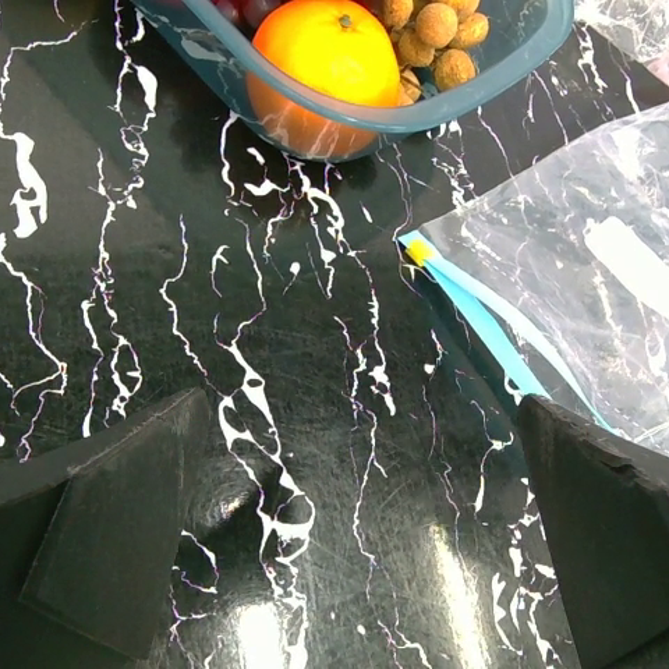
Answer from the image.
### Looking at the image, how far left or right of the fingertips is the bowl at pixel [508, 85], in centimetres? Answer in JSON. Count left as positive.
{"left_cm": -7.2}

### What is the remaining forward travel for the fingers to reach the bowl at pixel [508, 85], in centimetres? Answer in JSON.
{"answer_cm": 19.9}

